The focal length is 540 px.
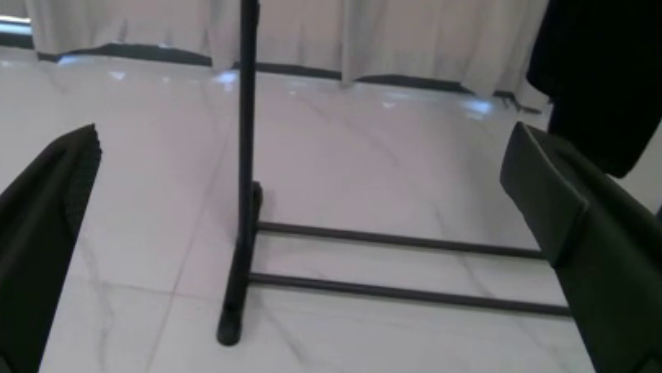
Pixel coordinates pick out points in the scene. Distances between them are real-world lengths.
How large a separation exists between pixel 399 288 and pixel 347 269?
108 millimetres

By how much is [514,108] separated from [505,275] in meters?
0.71

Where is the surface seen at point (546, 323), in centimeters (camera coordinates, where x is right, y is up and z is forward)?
(39.0, -24.8, 104.4)

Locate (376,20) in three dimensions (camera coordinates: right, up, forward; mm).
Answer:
(137, 500, 1610)

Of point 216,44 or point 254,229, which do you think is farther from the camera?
point 216,44

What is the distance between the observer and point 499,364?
3.154 ft

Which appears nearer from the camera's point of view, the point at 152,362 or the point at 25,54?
the point at 152,362

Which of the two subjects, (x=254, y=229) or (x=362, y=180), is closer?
(x=254, y=229)

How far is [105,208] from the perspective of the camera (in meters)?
1.11

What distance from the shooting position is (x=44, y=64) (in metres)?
1.54

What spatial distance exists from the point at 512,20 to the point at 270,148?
795mm

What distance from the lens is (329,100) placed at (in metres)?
1.59

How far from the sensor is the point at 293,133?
1.43 m

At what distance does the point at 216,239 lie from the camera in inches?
42.74

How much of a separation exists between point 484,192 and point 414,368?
21.59 inches

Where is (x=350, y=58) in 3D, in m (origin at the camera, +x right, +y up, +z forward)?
(0.058, 0.386, 1.607)

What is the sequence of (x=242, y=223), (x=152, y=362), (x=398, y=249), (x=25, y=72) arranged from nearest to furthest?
(x=152, y=362) < (x=242, y=223) < (x=398, y=249) < (x=25, y=72)

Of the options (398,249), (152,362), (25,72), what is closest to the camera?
(152,362)

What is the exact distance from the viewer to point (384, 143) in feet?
4.76

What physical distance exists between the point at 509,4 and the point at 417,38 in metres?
0.27

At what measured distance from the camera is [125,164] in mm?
1232

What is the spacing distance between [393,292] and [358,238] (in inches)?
5.81

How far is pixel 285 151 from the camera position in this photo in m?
1.37
